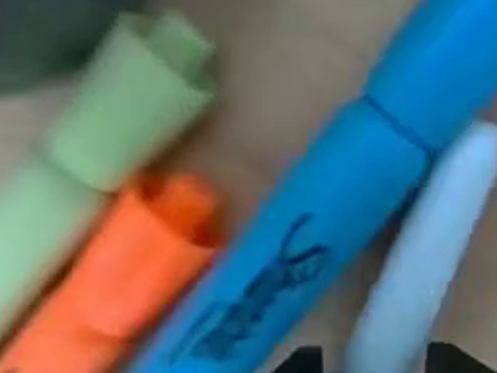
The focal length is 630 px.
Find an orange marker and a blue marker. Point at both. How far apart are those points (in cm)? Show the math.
Orange marker: at (147, 254), depth ≈ 10.3 cm
Blue marker: at (476, 30), depth ≈ 8.6 cm
Gap in the image plane ≈ 5.8 cm
Depth gap = 10.3 - 8.6 = 1.7 cm
Total distance = sqrt(gap in the image plane^2 + depth gap^2) = sqrt(5.8^2 + 1.7^2) = 6.0 cm
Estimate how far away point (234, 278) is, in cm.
9.7
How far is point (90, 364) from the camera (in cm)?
11.1
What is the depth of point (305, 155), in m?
0.096
